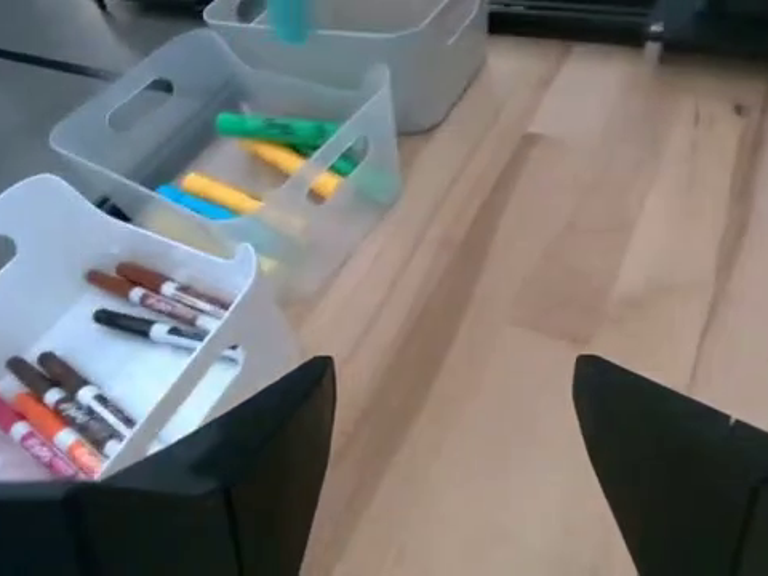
how much to move the arm left or right and up or down so it lines up with the yellow marker at pixel column 282, row 157
left by 0.105m; up by 0.019m
How much space is there between your fingertips and the white plastic bin at pixel column 26, row 314?
about 0.331m
How far must I push the gripper forward so the fingertips line up with the yellow marker at pixel column 282, row 157?
about 0.288m
